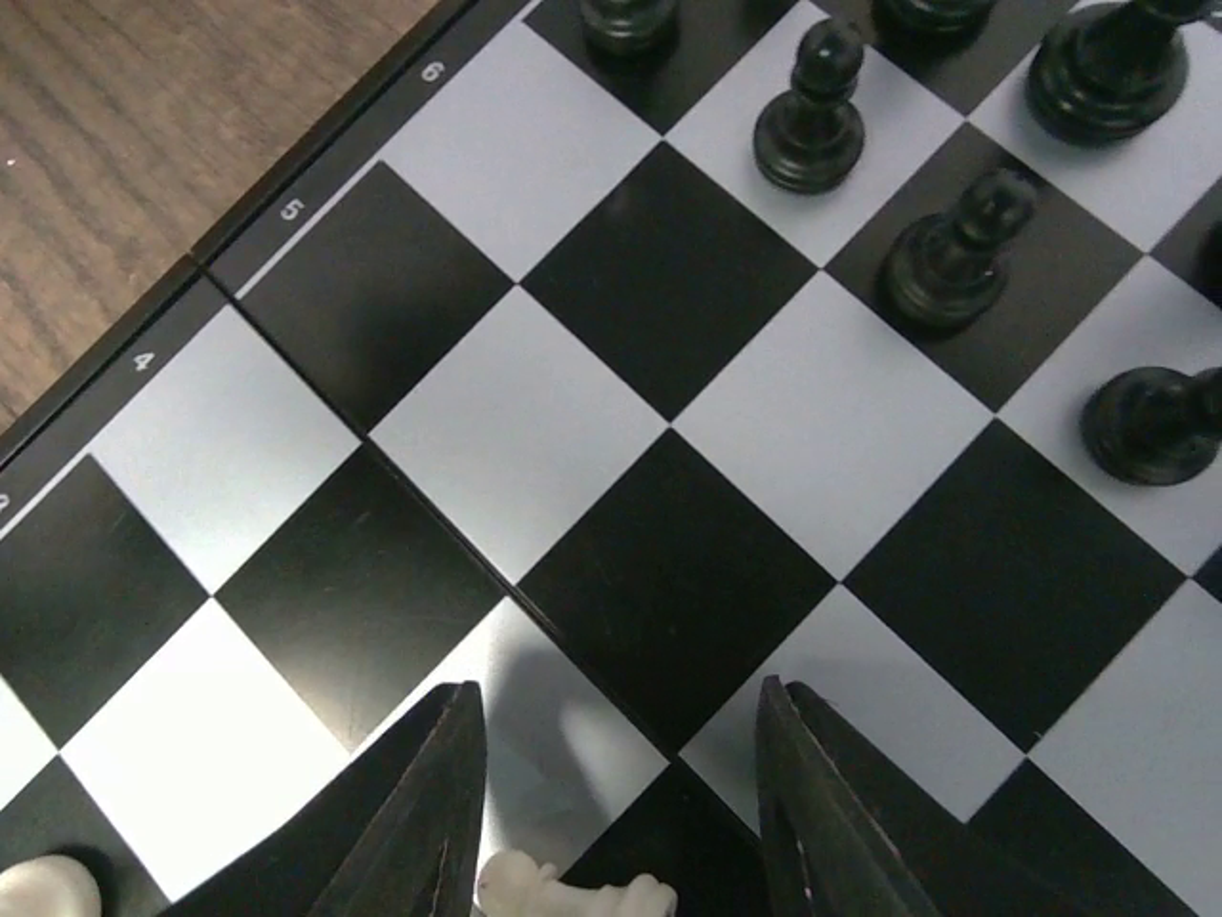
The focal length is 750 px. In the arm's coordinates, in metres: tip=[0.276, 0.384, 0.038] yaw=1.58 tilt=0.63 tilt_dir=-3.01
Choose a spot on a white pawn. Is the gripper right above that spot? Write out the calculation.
White pawn: at (520, 887)
Going straight down, the gripper lands at: (623, 720)
Error right in the image ≈ -0.013 m
Error up in the image ≈ -0.021 m
Image right, in the arm's axes = (cos(yaw), sin(yaw)) = (cos(1.58), sin(1.58)) = (-0.009, 1.000)
Image up, in the arm's axes = (-sin(yaw), cos(yaw)) = (-1.000, -0.009)
Move = error right * image right + error up * image up = -0.013 * (-0.009, 1.000) + (-0.021) * (-1.000, -0.009) = (0.021, -0.013) m
New position = tip + move = (0.276, 0.384) + (0.021, -0.013) = (0.297, 0.371) m
Distance to move = sqrt(0.021^2 + (-0.013)^2) = 0.025 m
Lined up (within 0.02 m)? 0.025 >= 0.02, so no
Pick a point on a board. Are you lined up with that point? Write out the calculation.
Board: at (537, 405)
Going straight down, the gripper lands at: (623, 720)
Error right in the image ≈ -0.013 m
Error up in the image ≈ 0.044 m
Image right, in the arm's axes = (cos(yaw), sin(yaw)) = (cos(1.58), sin(1.58)) = (-0.009, 1.000)
Image up, in the arm's axes = (-sin(yaw), cos(yaw)) = (-1.000, -0.009)
Move = error right * image right + error up * image up = -0.013 * (-0.009, 1.000) + 0.044 * (-1.000, -0.009) = (-0.044, -0.013) m
New position = tip + move = (0.276, 0.384) + (-0.044, -0.013) = (0.232, 0.371) m
Distance to move = sqrt((-0.044)^2 + (-0.013)^2) = 0.046 m
Lined up (within 0.02 m)? 0.046 >= 0.02, so no
